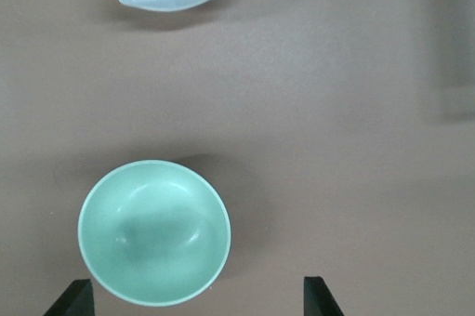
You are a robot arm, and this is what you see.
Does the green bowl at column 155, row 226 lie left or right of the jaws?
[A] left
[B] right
A
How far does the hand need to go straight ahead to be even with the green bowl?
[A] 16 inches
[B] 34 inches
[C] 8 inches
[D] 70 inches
C
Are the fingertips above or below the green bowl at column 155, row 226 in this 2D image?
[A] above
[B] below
B
